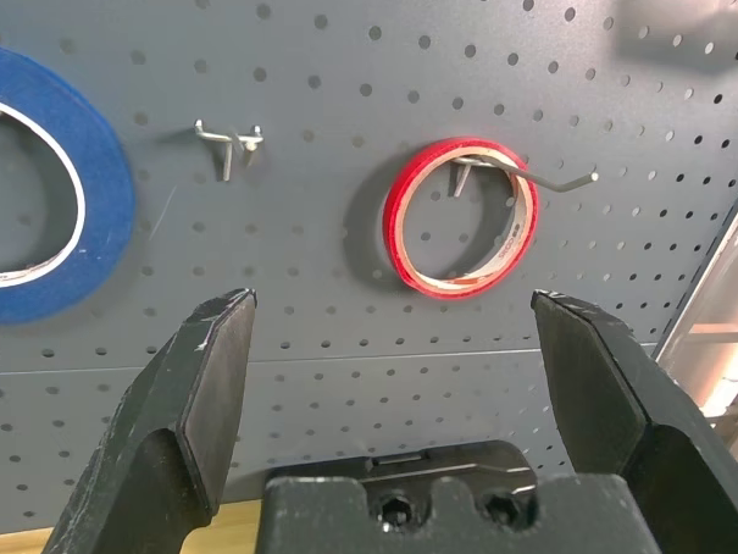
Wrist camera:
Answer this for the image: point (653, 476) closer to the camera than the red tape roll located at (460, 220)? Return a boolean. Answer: True
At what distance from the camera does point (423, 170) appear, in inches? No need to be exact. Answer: 10 inches.
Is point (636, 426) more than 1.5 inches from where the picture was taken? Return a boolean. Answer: True
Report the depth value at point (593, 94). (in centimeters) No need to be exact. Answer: 27 centimeters.
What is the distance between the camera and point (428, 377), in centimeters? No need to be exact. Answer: 34 centimeters.
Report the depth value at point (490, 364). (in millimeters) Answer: 351 millimeters.
